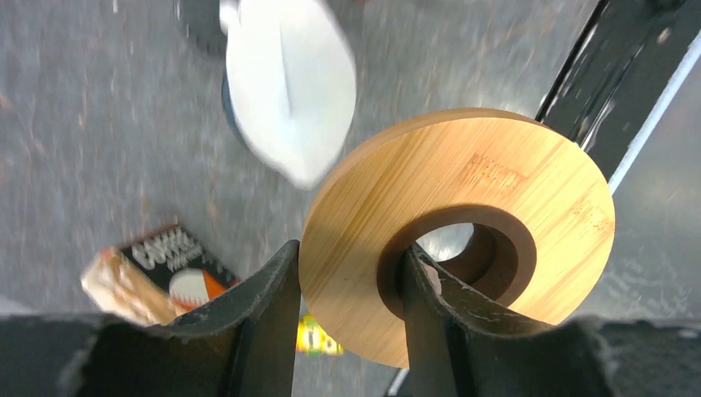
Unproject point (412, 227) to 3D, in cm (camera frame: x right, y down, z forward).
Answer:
(2.0, 1.0, 12.5)

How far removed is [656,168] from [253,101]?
1.636ft

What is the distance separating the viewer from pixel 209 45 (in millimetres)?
387

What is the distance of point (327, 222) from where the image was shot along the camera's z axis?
123 mm

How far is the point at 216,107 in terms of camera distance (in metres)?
0.472

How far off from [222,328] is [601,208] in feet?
0.422

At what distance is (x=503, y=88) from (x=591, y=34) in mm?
120

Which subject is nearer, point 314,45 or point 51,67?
point 314,45

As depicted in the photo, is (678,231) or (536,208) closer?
(536,208)

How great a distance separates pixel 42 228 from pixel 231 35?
1.650ft

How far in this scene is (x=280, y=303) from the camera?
3.95 inches

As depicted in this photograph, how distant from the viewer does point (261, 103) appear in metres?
0.224

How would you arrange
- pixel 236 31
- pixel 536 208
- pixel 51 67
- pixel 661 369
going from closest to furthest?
pixel 661 369
pixel 536 208
pixel 236 31
pixel 51 67

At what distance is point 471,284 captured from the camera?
157mm

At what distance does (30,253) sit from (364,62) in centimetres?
55.5

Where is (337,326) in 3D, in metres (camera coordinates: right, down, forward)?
(-0.008, 0.052, 0.147)

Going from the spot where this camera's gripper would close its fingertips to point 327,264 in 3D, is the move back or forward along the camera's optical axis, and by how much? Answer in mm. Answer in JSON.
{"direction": "back", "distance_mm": 18}

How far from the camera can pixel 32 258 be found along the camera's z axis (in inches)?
20.60

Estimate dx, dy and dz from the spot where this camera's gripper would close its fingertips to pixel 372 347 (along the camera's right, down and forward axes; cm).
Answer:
(0.9, 4.5, 0.5)

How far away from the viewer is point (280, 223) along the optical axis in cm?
49.2

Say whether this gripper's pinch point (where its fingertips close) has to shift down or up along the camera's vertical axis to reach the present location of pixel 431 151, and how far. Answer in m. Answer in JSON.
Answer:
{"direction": "up", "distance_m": 0.034}

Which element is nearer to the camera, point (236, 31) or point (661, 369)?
point (661, 369)

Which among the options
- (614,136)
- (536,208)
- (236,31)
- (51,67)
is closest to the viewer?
(536,208)

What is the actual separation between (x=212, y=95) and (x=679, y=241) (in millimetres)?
638

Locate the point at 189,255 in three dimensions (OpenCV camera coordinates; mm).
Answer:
(-215, 72, 460)

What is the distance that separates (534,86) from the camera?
44.4 centimetres

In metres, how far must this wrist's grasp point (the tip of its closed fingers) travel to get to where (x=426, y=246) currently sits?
0.352
